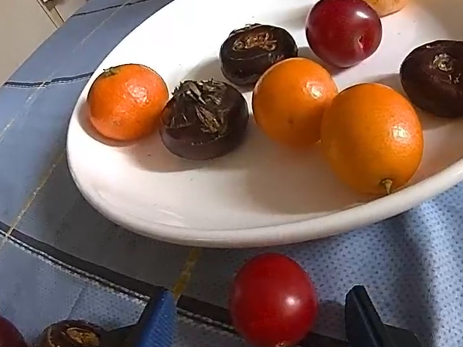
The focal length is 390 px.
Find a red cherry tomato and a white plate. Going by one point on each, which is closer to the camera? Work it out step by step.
Red cherry tomato: pixel (275, 301), depth ≈ 11.3 cm
White plate: pixel (260, 195), depth ≈ 15.9 cm
Depths: 11.3 < 15.9
Answer: red cherry tomato
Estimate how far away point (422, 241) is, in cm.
12.7
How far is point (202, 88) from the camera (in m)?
0.173
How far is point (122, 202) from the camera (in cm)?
15.0
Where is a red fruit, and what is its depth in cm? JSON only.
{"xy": [341, 26], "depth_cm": 17.2}
